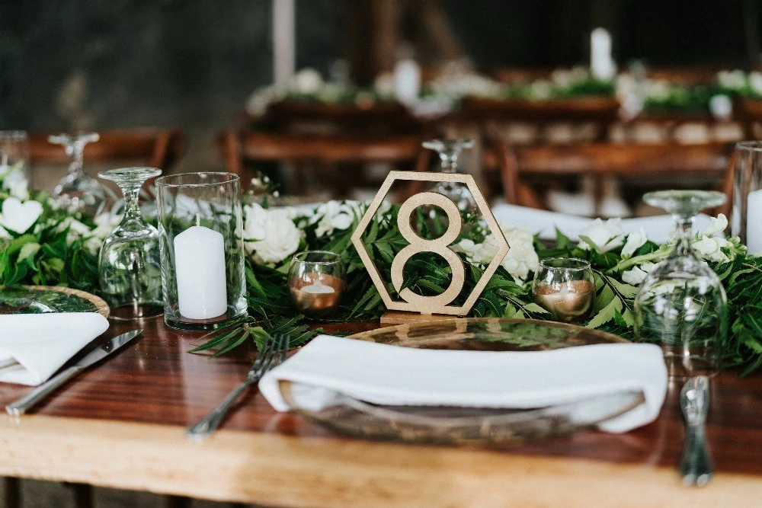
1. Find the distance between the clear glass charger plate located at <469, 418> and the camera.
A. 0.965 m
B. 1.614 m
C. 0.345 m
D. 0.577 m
A. 0.965 m
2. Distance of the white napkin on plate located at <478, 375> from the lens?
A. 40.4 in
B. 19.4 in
A. 40.4 in
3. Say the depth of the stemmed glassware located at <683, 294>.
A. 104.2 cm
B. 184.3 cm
A. 104.2 cm
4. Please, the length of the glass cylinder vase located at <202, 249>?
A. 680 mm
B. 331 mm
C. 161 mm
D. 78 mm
C. 161 mm
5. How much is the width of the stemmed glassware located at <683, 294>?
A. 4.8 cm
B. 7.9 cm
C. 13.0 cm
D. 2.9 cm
B. 7.9 cm
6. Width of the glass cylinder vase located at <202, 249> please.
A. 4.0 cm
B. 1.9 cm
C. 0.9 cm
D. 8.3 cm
D. 8.3 cm
